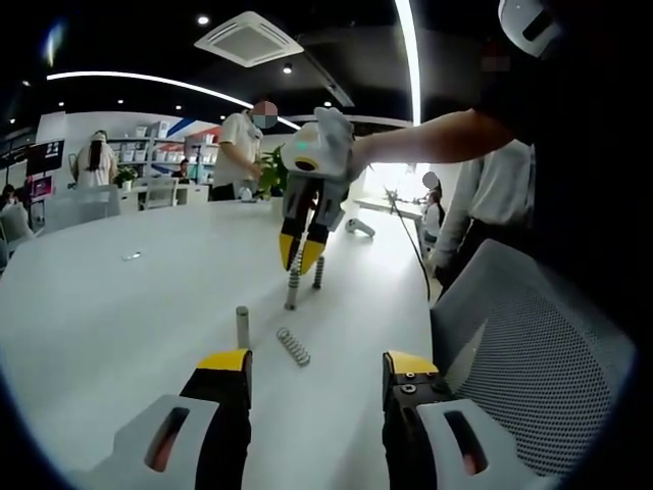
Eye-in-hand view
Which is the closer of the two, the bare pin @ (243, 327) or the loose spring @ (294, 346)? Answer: That would be the bare pin.
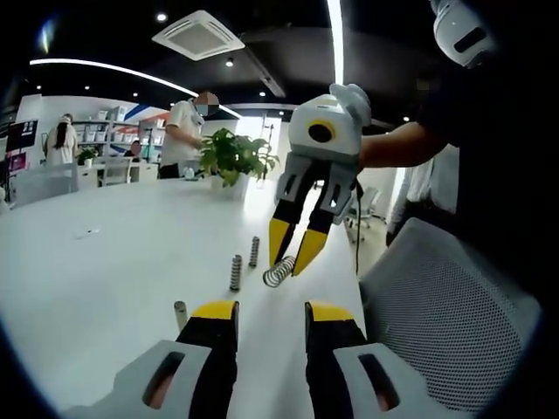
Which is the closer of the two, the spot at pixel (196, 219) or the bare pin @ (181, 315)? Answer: That would be the bare pin @ (181, 315).
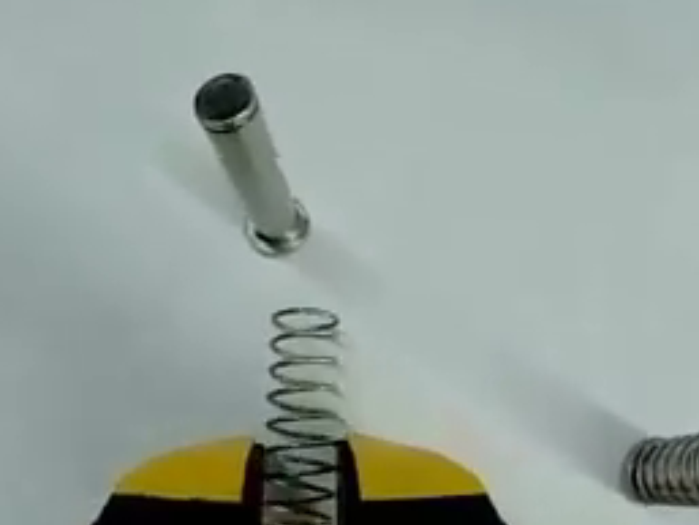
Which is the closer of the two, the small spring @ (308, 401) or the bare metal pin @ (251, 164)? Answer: That would be the bare metal pin.
